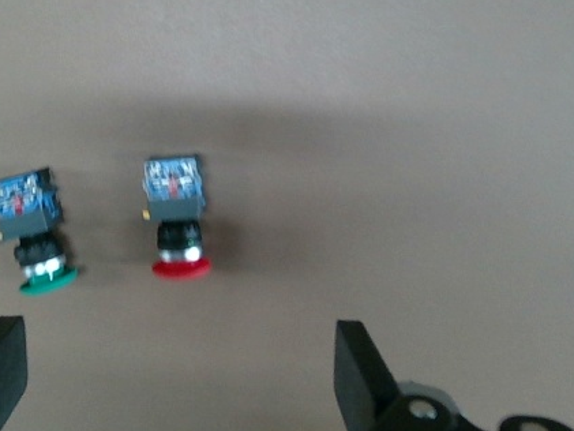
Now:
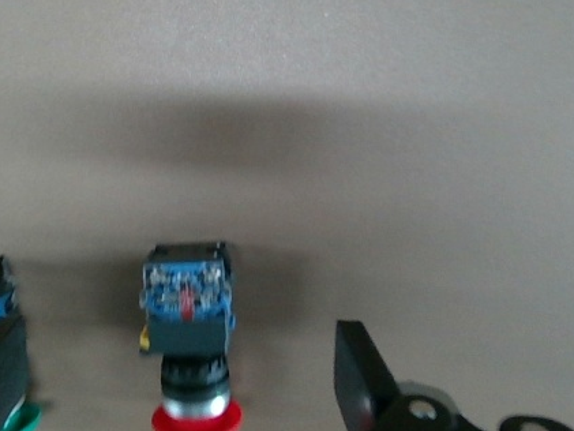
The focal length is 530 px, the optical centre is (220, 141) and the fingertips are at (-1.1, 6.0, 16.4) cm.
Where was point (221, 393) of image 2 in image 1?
[196, 245]
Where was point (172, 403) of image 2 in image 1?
[164, 252]
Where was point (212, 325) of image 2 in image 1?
[189, 201]
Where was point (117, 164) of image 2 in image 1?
[125, 118]
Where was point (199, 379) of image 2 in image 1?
[181, 236]
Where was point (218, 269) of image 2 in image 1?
[193, 165]
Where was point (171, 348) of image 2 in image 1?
[163, 217]
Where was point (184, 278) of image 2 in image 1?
[170, 171]
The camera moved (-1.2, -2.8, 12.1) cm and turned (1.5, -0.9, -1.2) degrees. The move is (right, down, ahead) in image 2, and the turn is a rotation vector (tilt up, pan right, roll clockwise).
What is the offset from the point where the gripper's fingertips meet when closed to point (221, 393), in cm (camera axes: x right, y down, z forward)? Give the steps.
Match in image 1: (196, 245)
Lens distortion: small
Corrected for the turn = (196, 245) rotated by (-1.5, 0.9, 1.2) degrees = (202, 259)
Shift in y = 259 - 393 = -134 px
Pixels from centre = 259 - 141 = 118 px
Depth = (focal length × move down - pixels from centre × move ahead) / shift = (530 × (-2.8) - 118 × 12.1) / (-134) = (-1484 - 1427.8) / (-134) = -2911.8 / (-134) = 21.7 cm
Right of the camera = (x - centre x) × depth / focal length = (221 - 220) × 21.7 / 530 = 0.0 cm
Down from the camera = (y - centre y) × depth / focal length = (393 - 141) × 21.7 / 530 = 10.3 cm
From the fingertips = (right, down, depth) - fingertips = (0.0, 10.3, 21.7) - (-1.1, 6.0, 16.4) = (1.1, 4.3, 5.3) cm
Between the fingers? no
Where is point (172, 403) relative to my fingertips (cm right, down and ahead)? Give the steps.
Match in image 1: (164, 252)
Lens distortion: small
Corrected for the turn = (164, 252) rotated by (-1.5, 0.9, 1.2) degrees = (170, 265)
Shift in y = 265 - 403 = -138 px
Pixels from centre = 265 - 141 = 124 px
Depth = (focal length × move down - pixels from centre × move ahead) / shift = (530 × (-2.8) - 124 × 12.1) / (-138) = (-1484 - 1500.4) / (-138) = -2984.4 / (-138) = 21.6 cm
Right of the camera = (x - centre x) × depth / focal length = (172 - 220) × 21.6 / 530 = -2.0 cm
Down from the camera = (y - centre y) × depth / focal length = (403 - 141) × 21.6 / 530 = 10.7 cm
From the fingertips = (right, down, depth) - fingertips = (-2.0, 10.7, 21.6) - (-1.1, 6.0, 16.4) = (-0.9, 4.7, 5.2) cm
Between the fingers? no
